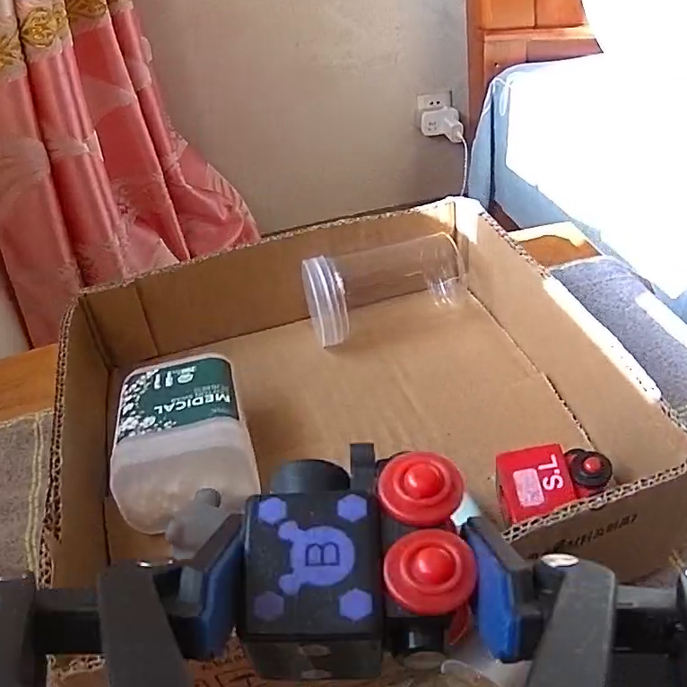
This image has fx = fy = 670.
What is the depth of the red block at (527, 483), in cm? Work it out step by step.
Actual size ~ 3.1 cm
Edge pixels: (500, 491), (569, 472)
Size in pixels = sqrt((569 - 500)**2 + (491 - 472)**2) = 72 px
Distance from the camera = focal length * actual size / size in pixels = 670 * 3.1 / 72 = 28.8 cm
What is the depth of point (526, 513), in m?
0.263
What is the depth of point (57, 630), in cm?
8.8
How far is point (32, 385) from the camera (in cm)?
42.0
